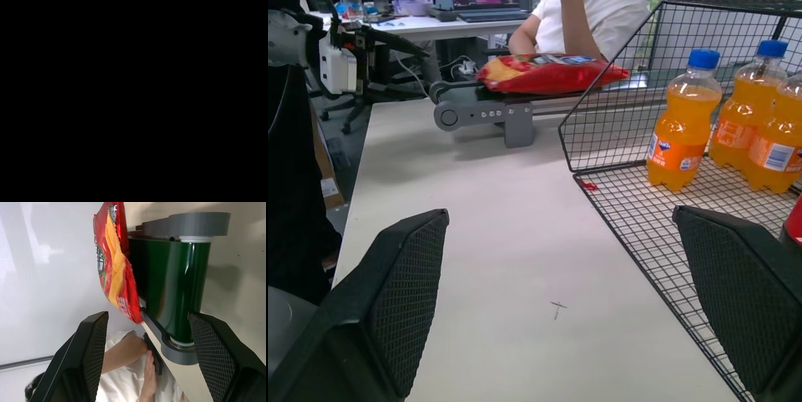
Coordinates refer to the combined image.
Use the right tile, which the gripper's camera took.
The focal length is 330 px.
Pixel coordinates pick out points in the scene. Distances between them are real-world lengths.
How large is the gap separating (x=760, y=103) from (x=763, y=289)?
434mm

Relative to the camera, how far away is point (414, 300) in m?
0.074

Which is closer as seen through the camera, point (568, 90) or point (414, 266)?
point (414, 266)

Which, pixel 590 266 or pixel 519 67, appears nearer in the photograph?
pixel 590 266

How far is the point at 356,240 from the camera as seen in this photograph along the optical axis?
13.20 inches

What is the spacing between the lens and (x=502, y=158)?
1.575 ft

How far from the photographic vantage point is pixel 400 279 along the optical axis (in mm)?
69

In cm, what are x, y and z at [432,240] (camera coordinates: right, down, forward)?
(-2.6, 1.1, 8.6)

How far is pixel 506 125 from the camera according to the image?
482 millimetres

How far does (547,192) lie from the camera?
0.411 m

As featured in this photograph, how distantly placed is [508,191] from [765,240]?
1.150 feet

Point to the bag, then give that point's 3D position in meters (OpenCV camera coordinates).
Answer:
(547, 71), at (0.022, -0.178, 0.462)

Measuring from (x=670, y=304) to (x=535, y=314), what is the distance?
0.116 m

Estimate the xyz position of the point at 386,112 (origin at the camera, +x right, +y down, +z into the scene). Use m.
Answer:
(-0.275, -0.164, 0.625)

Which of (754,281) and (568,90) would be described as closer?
(754,281)

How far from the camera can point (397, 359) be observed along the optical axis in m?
0.066

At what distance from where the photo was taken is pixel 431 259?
0.085 metres

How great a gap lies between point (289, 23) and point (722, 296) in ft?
1.665
